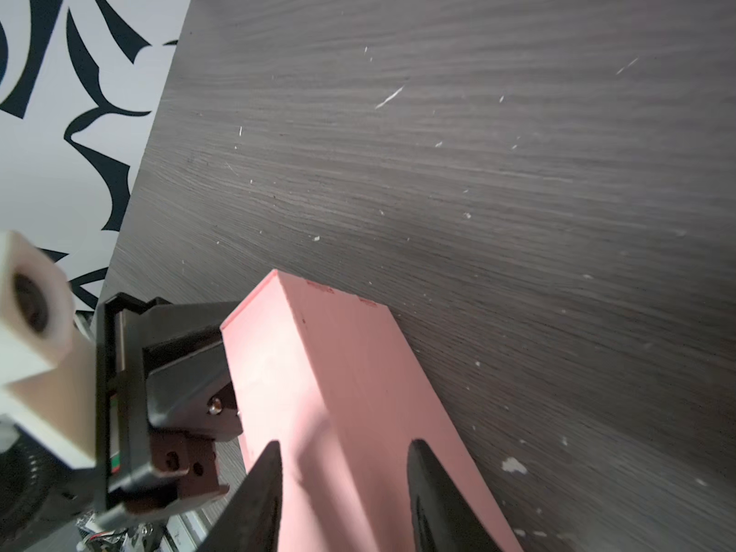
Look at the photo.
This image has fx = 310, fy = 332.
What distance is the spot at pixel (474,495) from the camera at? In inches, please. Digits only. 5.8
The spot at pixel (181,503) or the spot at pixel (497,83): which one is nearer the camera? spot at pixel (181,503)
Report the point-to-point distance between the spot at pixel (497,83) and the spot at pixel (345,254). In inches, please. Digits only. 5.7
